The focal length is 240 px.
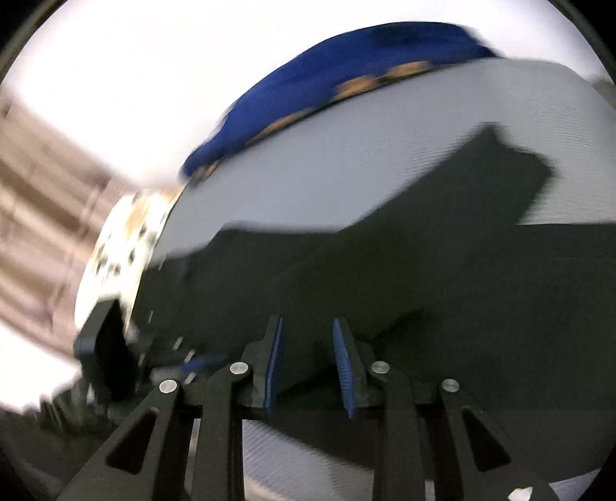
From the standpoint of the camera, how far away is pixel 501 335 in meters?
0.103

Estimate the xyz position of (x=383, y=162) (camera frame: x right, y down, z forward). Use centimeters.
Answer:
(8.4, -10.8, 23.2)

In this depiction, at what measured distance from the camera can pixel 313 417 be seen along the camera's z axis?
14.9 cm

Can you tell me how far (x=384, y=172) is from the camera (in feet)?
0.737

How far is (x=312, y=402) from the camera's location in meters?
0.156

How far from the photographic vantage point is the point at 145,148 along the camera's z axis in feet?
2.284

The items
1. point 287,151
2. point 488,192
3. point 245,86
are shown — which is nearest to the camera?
point 488,192

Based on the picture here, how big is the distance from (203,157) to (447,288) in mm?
656

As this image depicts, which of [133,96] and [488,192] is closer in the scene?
[488,192]

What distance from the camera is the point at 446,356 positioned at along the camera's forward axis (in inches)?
4.73

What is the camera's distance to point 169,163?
2.522 ft

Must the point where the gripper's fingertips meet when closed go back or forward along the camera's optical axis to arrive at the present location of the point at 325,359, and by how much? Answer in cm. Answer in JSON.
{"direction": "forward", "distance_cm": 3.8}

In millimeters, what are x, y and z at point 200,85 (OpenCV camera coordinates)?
(-282, -471, 458)

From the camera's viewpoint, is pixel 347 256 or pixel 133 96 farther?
pixel 133 96

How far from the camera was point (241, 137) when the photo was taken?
0.481 metres

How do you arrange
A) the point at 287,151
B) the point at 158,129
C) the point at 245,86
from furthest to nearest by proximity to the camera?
the point at 158,129
the point at 245,86
the point at 287,151

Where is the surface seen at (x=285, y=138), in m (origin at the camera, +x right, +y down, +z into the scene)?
(-0.040, -0.234, 0.408)

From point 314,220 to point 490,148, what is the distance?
204 mm

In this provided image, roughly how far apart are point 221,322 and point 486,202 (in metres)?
0.293

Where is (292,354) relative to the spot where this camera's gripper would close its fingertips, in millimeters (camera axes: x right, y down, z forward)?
(-12, 39, 56)

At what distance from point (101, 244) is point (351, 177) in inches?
37.36

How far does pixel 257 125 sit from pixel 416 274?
0.454m

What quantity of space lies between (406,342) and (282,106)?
45.1cm

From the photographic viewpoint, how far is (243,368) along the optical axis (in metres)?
0.078

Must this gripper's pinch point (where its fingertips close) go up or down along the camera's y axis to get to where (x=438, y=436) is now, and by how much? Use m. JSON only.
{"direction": "down", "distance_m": 0.017}

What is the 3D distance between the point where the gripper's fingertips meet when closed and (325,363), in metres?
0.055
